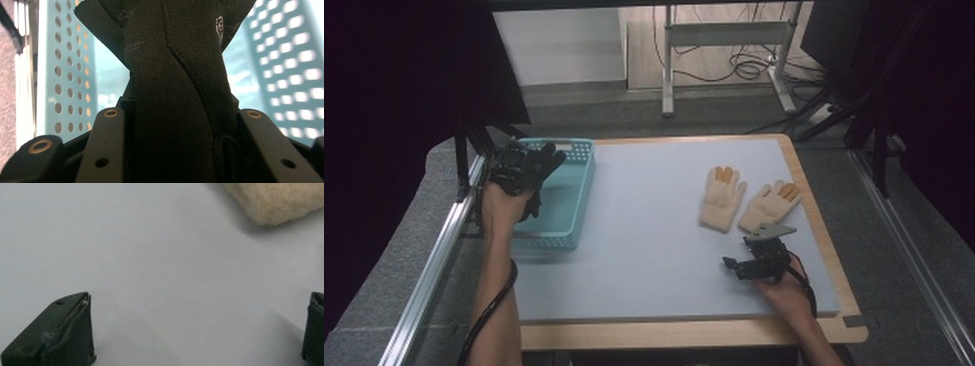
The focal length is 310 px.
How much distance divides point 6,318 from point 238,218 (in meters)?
0.103

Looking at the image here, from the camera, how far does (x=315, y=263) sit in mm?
124

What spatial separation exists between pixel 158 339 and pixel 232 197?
77 millimetres

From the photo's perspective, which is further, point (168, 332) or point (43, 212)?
point (43, 212)

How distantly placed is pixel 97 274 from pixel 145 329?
3.1 centimetres

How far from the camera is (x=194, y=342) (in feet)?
0.351

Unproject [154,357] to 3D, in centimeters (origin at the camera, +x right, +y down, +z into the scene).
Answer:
(-0.3, 2.8, 10.5)

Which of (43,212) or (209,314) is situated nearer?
(209,314)

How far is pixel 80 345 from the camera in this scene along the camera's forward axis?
0.081 meters

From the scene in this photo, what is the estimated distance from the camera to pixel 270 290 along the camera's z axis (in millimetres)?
118

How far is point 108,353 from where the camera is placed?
0.346 feet

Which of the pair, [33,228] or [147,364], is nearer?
[147,364]

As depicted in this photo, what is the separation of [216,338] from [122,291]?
3.9cm

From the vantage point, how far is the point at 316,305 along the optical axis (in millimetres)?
83

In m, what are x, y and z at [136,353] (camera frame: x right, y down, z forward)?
(-0.008, 0.027, 0.105)

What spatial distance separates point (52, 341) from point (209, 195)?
0.105 meters

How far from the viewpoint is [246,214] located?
0.139 meters

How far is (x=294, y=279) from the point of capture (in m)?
0.120

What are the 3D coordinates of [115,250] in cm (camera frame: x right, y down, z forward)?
(-1.9, -1.0, 13.0)

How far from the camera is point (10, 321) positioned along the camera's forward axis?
0.113 meters
